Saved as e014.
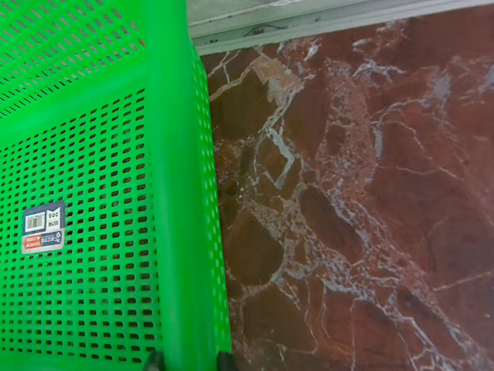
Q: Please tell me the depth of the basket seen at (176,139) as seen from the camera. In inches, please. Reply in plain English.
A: Judging by eye, the basket seen at (176,139) is 3.6 in from the camera.
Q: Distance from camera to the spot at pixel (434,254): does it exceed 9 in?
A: no
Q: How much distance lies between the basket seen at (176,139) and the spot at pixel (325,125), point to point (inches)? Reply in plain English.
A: The distance of the basket seen at (176,139) from the spot at pixel (325,125) is about 4.4 in.
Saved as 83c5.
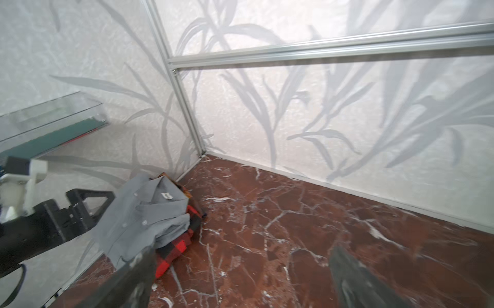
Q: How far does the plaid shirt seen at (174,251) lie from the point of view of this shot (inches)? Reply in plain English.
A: In camera coordinates, the plaid shirt seen at (174,251) has a depth of 17.7 in.
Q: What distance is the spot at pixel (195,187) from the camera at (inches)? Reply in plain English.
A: The spot at pixel (195,187) appears at a camera distance of 27.1 in.
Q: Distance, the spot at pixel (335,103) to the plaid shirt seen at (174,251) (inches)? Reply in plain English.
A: The vector from the spot at pixel (335,103) to the plaid shirt seen at (174,251) has a length of 21.9 in.
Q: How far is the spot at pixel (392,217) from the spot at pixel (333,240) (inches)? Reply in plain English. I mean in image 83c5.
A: Measured point to point, the spot at pixel (392,217) and the spot at pixel (333,240) are 6.8 in apart.
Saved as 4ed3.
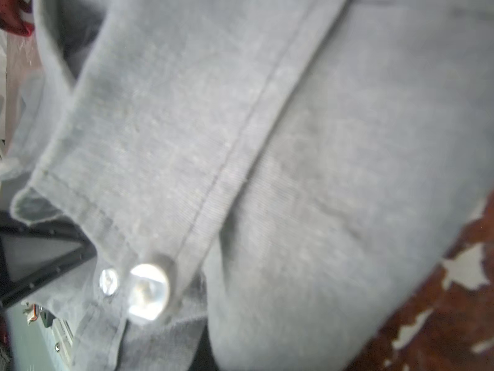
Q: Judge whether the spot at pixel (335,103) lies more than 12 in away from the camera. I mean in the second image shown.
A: yes
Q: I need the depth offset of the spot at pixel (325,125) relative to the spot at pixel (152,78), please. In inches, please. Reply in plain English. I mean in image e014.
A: The front-to-back separation from the spot at pixel (152,78) back to the spot at pixel (325,125) is 3.5 in.
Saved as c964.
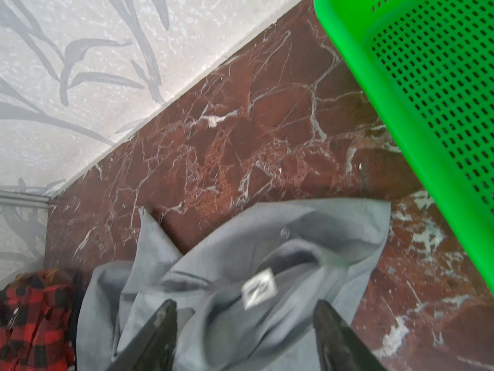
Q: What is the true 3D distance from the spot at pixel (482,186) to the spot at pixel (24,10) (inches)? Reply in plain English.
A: The Euclidean distance from the spot at pixel (482,186) to the spot at pixel (24,10) measures 23.7 in.
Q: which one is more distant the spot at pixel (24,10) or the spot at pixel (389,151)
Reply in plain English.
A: Checking the spot at pixel (24,10) against the spot at pixel (389,151), the farther from the camera turns out to be the spot at pixel (24,10).
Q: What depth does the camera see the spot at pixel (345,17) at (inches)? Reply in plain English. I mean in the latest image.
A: Judging by eye, the spot at pixel (345,17) is 10.0 in from the camera.
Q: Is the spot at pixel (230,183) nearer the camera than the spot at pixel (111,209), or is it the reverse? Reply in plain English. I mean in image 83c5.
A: Of the spot at pixel (111,209) and the spot at pixel (230,183), the one nearer the lens is the spot at pixel (111,209).
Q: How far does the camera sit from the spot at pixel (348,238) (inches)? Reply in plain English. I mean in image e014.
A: Seen from the camera, the spot at pixel (348,238) lies at a depth of 6.8 in.
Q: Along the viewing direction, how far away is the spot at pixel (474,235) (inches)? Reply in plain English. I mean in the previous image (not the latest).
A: The z-distance from the camera to the spot at pixel (474,235) is 2.5 in.
